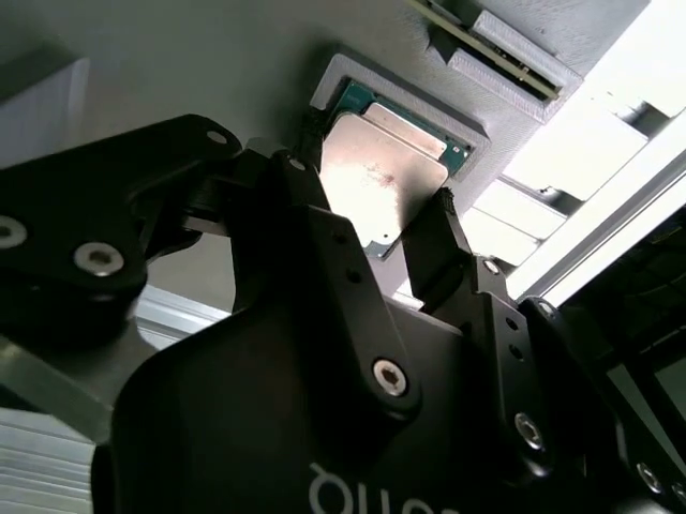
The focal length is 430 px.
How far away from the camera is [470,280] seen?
0.400ft

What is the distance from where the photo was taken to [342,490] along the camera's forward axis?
58 millimetres

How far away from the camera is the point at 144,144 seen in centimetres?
9.1

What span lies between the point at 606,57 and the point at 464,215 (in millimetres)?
72

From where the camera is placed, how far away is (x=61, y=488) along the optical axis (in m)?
0.370

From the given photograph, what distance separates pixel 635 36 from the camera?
5.22 inches

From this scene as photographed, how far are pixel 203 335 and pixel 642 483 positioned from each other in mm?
87

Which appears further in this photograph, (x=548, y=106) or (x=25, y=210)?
(x=548, y=106)

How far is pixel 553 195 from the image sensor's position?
0.566ft

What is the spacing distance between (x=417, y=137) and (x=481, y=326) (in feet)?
0.212

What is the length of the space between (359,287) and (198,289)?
0.136m

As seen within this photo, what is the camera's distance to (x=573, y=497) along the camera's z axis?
0.077 meters

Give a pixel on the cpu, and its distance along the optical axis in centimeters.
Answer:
[379, 187], 14.9 centimeters

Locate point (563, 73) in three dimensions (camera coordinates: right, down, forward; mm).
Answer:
(59, -48, 112)

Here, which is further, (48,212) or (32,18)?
(32,18)

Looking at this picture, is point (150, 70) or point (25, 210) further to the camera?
point (150, 70)

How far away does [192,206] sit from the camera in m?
0.104

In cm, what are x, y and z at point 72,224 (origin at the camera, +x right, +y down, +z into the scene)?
(-4.2, -0.5, 6.6)
